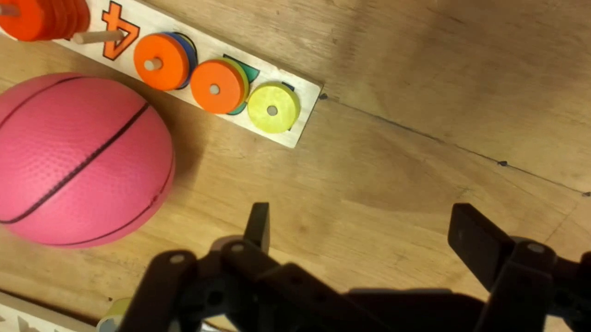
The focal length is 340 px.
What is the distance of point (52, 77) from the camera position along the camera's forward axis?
0.205 meters

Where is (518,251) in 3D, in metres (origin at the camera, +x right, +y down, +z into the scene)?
(0.075, 0.028, 0.115)

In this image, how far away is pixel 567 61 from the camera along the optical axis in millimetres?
222

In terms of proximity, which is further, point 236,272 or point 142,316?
point 236,272

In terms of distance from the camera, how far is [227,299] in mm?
115

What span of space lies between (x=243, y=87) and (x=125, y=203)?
0.107m

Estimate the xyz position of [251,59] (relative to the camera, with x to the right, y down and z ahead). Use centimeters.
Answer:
(-3.2, -7.6, 23.9)

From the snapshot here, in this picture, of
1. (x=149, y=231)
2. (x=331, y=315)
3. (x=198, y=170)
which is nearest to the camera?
(x=331, y=315)

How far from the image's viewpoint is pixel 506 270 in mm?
97

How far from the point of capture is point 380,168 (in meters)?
0.273

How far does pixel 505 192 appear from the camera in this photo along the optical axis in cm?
26.7

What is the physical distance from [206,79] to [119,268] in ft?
0.831

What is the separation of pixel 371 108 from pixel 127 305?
1.110 ft

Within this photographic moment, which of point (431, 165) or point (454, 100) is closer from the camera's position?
point (454, 100)

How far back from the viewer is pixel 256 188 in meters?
0.298

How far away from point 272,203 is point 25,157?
0.580 feet

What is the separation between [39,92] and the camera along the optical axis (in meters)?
0.191

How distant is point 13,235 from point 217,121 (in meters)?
0.282

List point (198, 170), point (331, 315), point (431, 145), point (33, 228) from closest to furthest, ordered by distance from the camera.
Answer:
point (331, 315), point (33, 228), point (431, 145), point (198, 170)

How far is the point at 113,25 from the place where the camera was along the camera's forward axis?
0.795 ft

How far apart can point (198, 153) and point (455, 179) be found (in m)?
0.212

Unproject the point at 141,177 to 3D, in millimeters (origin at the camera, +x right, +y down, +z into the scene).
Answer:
(-99, 6, 215)
